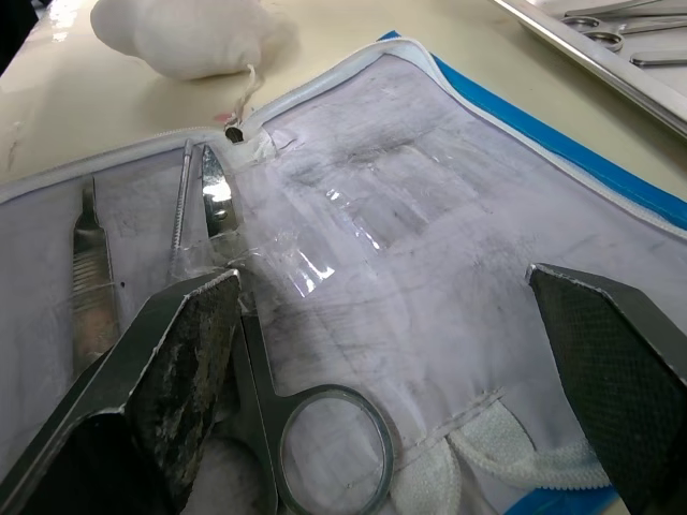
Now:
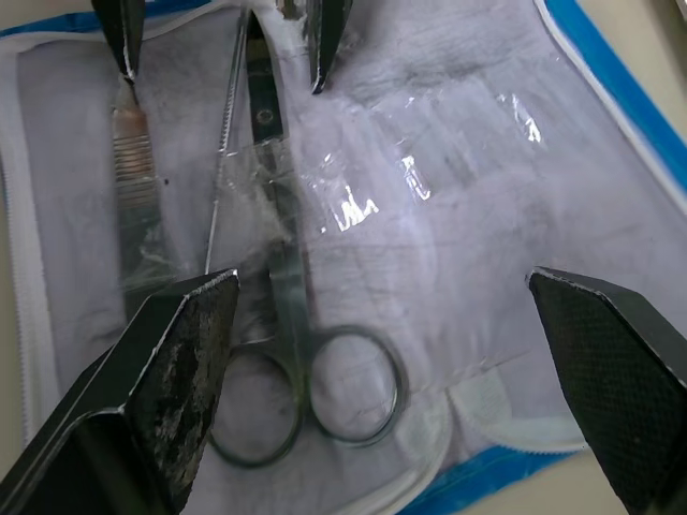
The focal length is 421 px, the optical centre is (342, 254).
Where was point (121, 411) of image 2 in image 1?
on the gripper
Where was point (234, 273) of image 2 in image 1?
hidden
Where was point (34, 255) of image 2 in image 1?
out of view
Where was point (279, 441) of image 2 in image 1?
out of view
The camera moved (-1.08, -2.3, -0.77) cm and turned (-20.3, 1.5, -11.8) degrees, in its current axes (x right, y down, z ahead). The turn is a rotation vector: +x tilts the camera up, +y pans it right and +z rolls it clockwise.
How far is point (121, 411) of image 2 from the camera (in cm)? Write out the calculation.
Match in image 1: it moves with the camera, so can't triangulate
Depth by eye ≈ 5.3 cm
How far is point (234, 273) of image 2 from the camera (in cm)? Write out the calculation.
Match in image 1: hidden, so can't triangulate
Depth by eye ≈ 10.0 cm
